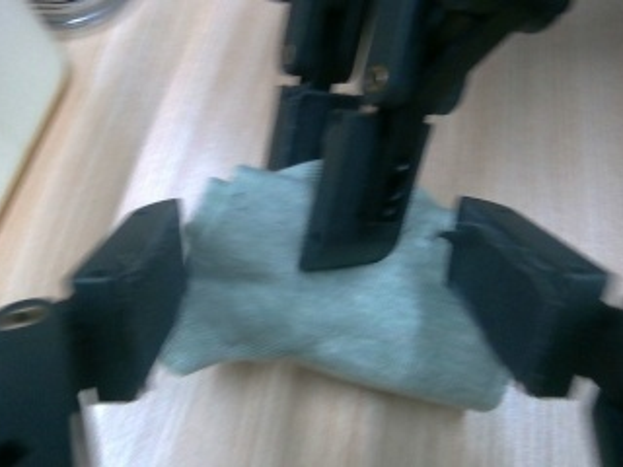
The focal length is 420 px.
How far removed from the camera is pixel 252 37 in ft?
0.573

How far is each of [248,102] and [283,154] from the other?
62 mm

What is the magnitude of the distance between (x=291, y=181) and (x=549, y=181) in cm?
9.1

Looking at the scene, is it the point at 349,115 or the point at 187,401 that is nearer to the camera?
the point at 349,115

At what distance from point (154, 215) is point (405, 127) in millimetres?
56

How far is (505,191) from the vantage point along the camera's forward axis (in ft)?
0.452

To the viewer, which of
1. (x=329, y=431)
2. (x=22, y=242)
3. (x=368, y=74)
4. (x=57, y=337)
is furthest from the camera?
(x=22, y=242)

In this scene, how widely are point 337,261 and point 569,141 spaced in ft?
0.318

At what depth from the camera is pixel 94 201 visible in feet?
0.489

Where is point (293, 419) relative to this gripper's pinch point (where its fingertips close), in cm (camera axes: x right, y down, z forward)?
(-0.8, 4.4, 0.2)

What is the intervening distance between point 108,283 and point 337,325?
2.21 inches

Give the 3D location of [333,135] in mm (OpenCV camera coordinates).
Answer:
(5, -21, 93)

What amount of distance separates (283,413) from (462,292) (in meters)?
0.062

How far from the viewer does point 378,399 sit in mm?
116

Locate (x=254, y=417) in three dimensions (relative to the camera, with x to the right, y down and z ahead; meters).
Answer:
(-0.016, 0.051, 0.117)

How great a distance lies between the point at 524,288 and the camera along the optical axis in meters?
0.069

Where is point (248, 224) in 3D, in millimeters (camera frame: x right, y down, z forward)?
(-13, -2, 89)

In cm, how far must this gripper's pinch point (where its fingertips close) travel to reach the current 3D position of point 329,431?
4.6

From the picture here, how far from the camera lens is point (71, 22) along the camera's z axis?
186 mm

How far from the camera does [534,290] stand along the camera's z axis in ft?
0.220

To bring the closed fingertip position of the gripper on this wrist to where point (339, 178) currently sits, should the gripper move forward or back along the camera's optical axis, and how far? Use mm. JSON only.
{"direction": "back", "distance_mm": 21}

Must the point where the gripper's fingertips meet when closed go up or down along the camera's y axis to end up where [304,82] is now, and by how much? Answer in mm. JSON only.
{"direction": "up", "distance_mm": 47}

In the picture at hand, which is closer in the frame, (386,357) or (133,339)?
(133,339)

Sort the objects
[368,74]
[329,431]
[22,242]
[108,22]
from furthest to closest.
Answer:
[108,22], [22,242], [329,431], [368,74]

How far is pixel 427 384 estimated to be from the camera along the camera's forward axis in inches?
4.01

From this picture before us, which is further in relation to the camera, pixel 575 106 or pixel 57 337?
pixel 575 106

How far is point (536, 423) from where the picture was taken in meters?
0.112
